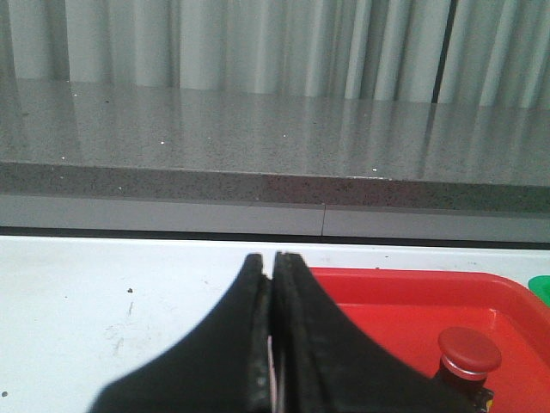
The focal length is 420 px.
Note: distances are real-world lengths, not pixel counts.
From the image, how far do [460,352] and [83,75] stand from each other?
3.148 feet

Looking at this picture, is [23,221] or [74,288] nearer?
[74,288]

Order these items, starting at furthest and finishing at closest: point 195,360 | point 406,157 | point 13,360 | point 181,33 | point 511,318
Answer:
point 181,33
point 406,157
point 511,318
point 13,360
point 195,360

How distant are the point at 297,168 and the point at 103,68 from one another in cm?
65.5

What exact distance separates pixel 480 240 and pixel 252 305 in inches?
22.39

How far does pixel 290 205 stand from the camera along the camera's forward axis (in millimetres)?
540

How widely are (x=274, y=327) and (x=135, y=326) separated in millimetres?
326

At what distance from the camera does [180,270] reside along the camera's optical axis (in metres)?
0.48

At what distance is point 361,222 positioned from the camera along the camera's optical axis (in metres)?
0.56

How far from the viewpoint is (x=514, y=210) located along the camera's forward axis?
1.817 ft

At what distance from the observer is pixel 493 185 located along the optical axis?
0.53m

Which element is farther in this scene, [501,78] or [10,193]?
[501,78]

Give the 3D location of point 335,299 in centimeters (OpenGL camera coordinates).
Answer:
(6.1, -11.5, -43.1)

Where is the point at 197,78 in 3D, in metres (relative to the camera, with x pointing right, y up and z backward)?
(-0.183, 0.253, -0.986)

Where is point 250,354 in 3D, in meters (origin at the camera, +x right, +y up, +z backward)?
(-0.004, -0.027, -0.069)

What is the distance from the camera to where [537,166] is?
0.61 metres

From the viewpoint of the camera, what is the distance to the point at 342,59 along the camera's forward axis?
979 millimetres

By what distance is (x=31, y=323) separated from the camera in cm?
38.3

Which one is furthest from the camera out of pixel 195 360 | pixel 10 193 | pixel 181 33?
pixel 181 33

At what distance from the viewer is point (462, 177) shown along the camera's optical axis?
1.787 feet

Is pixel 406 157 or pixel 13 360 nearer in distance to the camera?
pixel 13 360

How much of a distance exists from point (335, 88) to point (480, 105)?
0.36 metres

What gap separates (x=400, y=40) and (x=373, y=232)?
1.986 ft
